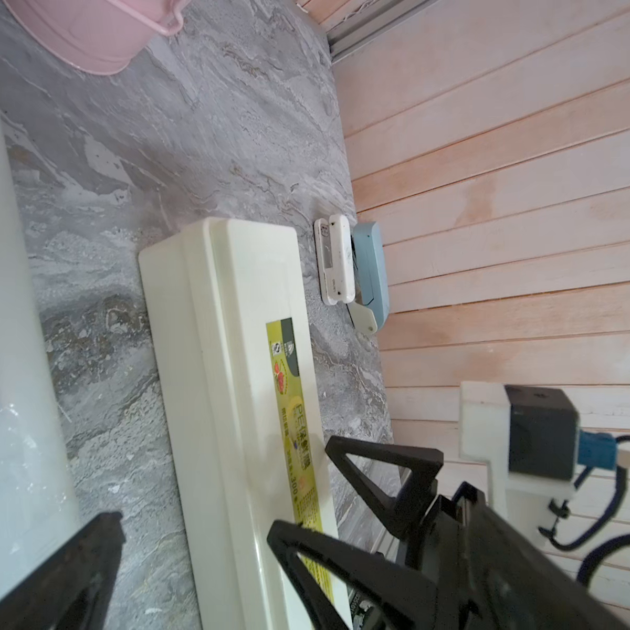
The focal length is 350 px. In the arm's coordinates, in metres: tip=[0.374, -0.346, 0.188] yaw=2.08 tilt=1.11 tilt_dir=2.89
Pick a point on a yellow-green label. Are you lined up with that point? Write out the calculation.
Yellow-green label: pixel (278, 329)
Going straight down, the gripper lands at: (38, 468)
Error right in the picture ≈ 0.088 m
Error up in the picture ≈ 0.075 m
Picture right, in the arm's axes = (cos(yaw), sin(yaw)) = (cos(2.08), sin(2.08)) = (-0.487, 0.873)
Picture up, in the arm's axes = (-sin(yaw), cos(yaw)) = (-0.873, -0.487)
Move = error right × picture right + error up × picture up = 0.088 × (-0.487, 0.873) + 0.075 × (-0.873, -0.487) = (-0.108, 0.040) m
Goal = tip + move = (0.374, -0.346) + (-0.108, 0.040) = (0.266, -0.306) m
Length of the move = √((-0.108)² + 0.040²) = 0.115 m
Lined up (within 0.02 m)? 0.115 ≥ 0.02, so no
